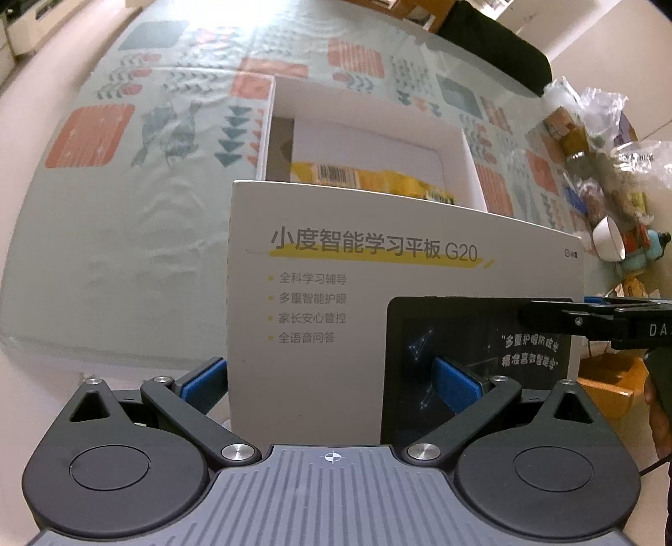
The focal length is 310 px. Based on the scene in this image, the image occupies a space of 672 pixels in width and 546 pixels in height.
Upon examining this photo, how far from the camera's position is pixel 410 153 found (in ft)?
1.273

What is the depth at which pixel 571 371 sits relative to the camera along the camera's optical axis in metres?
0.179

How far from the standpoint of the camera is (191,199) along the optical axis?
285 millimetres

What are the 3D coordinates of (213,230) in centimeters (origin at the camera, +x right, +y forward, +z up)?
(-11.5, 28.5, 5.5)

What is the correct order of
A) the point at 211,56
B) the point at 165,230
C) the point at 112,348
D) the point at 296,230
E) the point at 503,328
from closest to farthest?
the point at 296,230 < the point at 503,328 < the point at 112,348 < the point at 165,230 < the point at 211,56

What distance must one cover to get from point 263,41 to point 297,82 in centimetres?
20.9

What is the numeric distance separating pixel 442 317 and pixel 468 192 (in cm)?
27.0

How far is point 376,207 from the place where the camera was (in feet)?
0.440

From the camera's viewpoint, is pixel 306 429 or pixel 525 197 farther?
pixel 525 197

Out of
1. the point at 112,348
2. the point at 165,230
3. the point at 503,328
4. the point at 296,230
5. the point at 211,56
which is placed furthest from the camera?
the point at 211,56

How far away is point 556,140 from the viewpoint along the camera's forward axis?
651 mm

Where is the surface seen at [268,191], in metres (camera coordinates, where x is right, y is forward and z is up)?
(-0.026, 0.122, 0.039)

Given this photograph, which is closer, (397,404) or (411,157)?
(397,404)

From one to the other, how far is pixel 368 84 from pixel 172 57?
308 millimetres

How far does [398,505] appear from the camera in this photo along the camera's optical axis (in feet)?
0.146

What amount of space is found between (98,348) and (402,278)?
262 mm

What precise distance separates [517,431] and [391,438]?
8.7 cm

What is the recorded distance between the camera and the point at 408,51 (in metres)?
0.507

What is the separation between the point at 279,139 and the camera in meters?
0.327

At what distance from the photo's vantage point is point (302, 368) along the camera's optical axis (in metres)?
0.125

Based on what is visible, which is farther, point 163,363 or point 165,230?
point 165,230

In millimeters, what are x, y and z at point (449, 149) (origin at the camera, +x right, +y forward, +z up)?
(161, 383, 190)

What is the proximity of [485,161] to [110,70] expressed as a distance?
2.037ft
